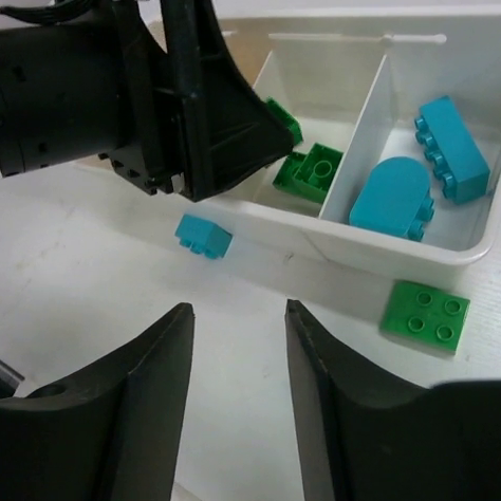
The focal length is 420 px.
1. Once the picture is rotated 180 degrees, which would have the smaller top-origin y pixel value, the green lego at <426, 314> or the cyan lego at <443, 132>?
the green lego
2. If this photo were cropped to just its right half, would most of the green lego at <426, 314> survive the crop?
yes
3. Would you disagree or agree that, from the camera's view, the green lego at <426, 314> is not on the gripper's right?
disagree
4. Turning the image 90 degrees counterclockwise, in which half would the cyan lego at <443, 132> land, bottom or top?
top
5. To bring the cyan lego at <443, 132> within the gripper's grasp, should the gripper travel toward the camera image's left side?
no
